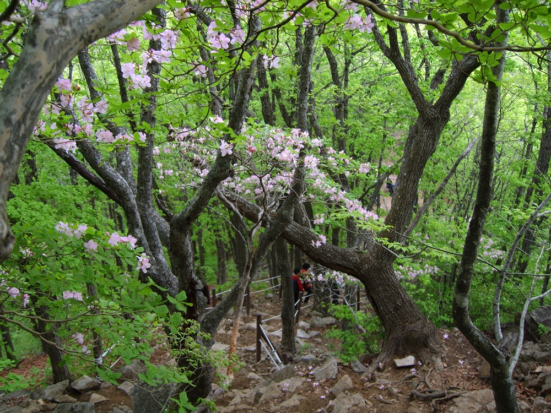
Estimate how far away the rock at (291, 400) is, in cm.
584.0
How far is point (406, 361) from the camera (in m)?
5.992
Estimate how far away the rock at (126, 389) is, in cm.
753.9
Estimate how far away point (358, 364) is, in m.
6.621
